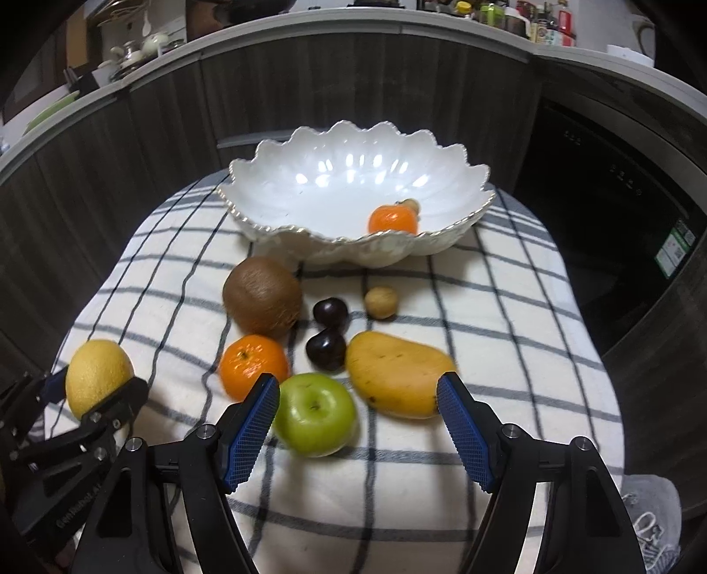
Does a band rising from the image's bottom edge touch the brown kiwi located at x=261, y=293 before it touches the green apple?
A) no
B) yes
A) no
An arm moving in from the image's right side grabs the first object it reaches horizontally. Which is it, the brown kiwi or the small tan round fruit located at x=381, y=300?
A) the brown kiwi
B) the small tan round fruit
B) the small tan round fruit
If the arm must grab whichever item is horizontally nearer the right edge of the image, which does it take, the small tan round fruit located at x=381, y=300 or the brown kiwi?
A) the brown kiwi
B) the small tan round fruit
B) the small tan round fruit
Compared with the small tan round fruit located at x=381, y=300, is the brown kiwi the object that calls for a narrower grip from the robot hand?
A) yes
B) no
B) no
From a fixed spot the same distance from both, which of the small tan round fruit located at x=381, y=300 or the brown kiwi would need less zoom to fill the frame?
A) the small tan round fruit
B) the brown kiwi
B) the brown kiwi
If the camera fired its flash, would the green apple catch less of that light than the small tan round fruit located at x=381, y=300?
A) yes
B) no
B) no
